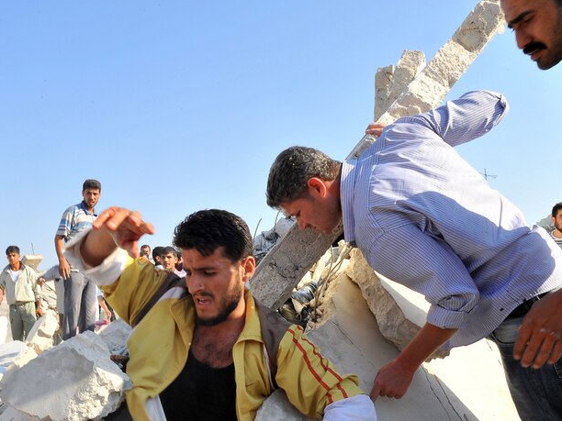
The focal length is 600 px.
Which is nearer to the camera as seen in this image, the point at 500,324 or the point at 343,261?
the point at 500,324

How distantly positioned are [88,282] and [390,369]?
4357 millimetres

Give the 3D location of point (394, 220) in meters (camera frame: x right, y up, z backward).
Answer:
(0.46, -0.04, -2.43)

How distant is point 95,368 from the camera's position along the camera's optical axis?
224 centimetres

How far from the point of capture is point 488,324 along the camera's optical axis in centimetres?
255

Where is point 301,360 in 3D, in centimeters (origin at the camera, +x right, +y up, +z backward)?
(8, -60, -237)

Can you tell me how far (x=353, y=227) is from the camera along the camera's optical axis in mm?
2637

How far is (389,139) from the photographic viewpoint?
2.82 meters

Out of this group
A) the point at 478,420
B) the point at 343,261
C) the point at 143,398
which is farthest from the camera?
the point at 343,261

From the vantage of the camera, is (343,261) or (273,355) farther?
(343,261)

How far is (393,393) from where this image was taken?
9.01 feet

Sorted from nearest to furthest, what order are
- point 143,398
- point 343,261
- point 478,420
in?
1. point 143,398
2. point 478,420
3. point 343,261

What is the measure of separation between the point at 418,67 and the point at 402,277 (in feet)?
21.8

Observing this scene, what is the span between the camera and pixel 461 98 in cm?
305

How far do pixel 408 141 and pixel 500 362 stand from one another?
7.00 feet

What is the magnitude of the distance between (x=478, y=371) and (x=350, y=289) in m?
1.00

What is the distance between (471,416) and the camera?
3346mm

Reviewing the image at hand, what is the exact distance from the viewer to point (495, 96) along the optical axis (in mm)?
3021

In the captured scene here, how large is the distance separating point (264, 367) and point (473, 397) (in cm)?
179

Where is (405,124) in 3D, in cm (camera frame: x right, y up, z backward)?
(60, 42, -288)

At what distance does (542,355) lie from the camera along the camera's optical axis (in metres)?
1.89

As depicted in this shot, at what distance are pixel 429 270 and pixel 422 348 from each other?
401 millimetres
